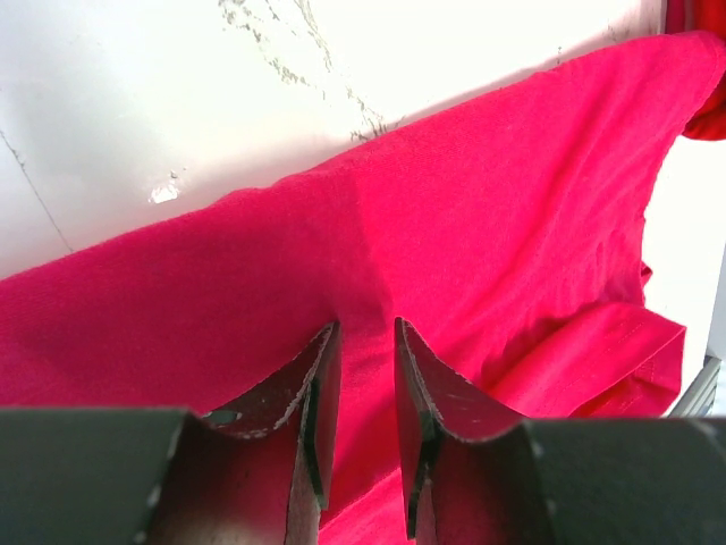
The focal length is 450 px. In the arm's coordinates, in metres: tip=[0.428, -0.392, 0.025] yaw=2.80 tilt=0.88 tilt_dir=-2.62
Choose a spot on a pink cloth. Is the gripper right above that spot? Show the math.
Pink cloth: at (484, 221)
Going straight down, the gripper lands at: (363, 329)
Error right in the image ≈ 0.060 m
Error up in the image ≈ 0.031 m
Image right, in the arm's axes = (cos(yaw), sin(yaw)) = (cos(2.80), sin(2.80)) = (-0.942, 0.335)
Image up, in the arm's axes = (-sin(yaw), cos(yaw)) = (-0.335, -0.942)
Move = error right × image right + error up × image up = 0.060 × (-0.942, 0.335) + 0.031 × (-0.335, -0.942) = (-0.067, -0.009) m
Target = tip + move = (0.428, -0.392) + (-0.067, -0.009) = (0.361, -0.401) m
Distance to move = √((-0.067)² + (-0.009)²) = 0.068 m
Lined up (within 0.02 m)? 0.068 ≥ 0.02, so no
